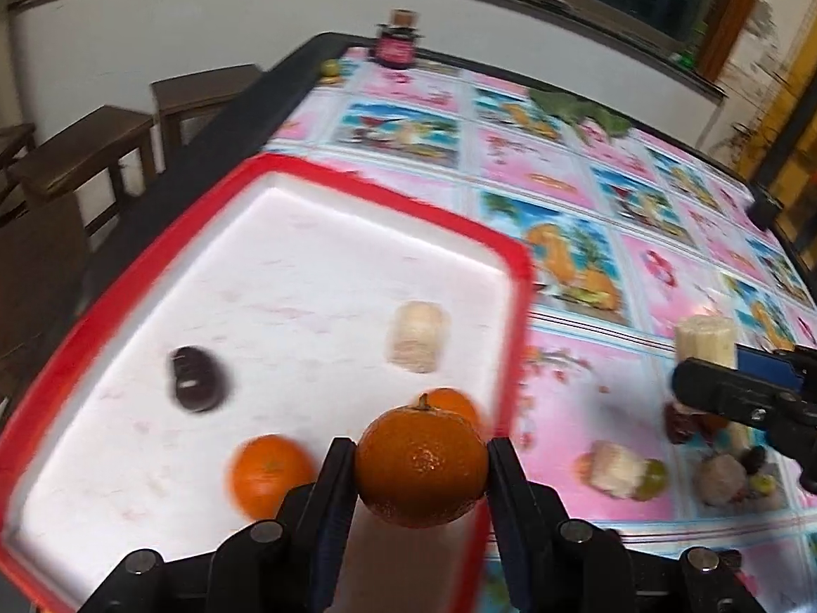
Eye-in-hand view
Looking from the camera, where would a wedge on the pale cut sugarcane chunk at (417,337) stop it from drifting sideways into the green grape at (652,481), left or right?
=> right
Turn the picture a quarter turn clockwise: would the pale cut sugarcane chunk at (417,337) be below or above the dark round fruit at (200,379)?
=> below
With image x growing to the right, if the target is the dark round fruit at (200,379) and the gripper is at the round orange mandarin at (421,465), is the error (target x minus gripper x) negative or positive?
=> negative
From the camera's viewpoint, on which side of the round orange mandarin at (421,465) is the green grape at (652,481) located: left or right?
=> right
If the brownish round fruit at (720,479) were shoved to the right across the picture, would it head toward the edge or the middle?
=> the edge
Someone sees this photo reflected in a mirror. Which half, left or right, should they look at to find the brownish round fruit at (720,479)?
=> left
